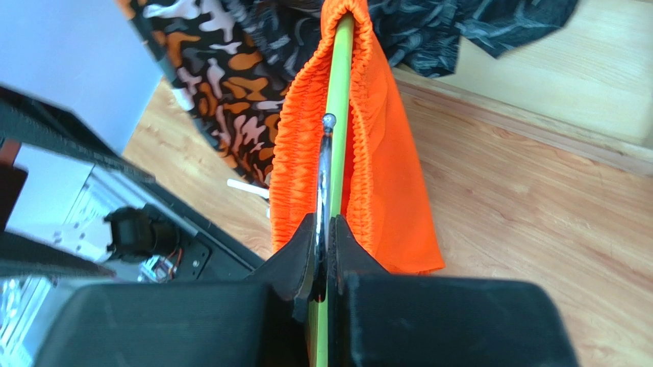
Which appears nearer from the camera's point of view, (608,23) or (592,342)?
(592,342)

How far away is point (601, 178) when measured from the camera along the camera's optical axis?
1.396 feet

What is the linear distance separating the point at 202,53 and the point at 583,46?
504 mm

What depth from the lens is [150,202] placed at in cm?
69.3

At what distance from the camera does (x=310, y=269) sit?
8.6 centimetres

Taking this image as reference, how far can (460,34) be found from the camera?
0.511 meters

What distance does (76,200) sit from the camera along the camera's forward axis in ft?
2.581

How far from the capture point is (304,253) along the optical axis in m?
0.096

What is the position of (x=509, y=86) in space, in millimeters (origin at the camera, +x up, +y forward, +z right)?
(140, 479, 275)

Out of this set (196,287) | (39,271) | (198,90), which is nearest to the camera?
(196,287)

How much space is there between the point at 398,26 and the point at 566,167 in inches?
12.28

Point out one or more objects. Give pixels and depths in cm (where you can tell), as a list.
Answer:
- shorts (383,168)
- green bar (341,92): 16.0 cm

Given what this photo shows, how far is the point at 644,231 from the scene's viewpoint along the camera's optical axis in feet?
1.316

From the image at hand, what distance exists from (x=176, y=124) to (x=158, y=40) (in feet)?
1.453

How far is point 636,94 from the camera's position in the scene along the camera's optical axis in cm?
42.3

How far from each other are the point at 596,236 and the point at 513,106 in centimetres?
19.7

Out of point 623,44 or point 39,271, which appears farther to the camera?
point 623,44

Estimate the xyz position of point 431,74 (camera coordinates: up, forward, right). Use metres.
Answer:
(0.171, 0.518, 0.173)
